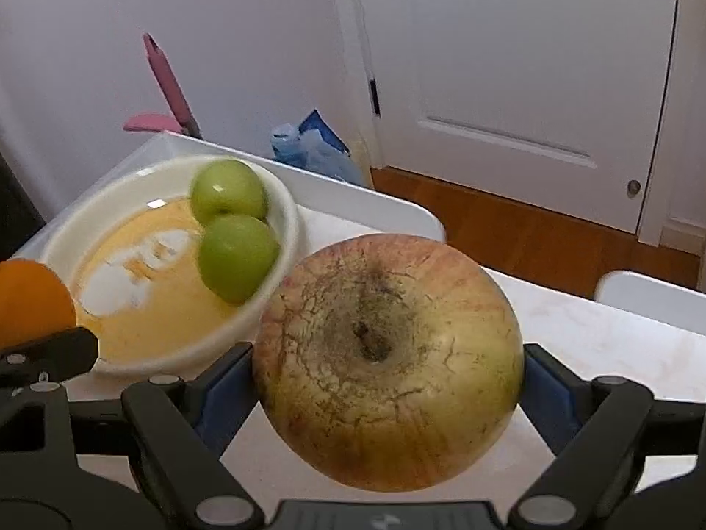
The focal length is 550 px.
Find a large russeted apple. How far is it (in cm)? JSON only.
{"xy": [388, 365], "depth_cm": 11.1}
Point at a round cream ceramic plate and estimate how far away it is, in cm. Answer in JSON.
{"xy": [84, 240], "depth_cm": 38.4}
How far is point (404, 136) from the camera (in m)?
1.547
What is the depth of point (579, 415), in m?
0.099
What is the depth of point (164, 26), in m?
0.917
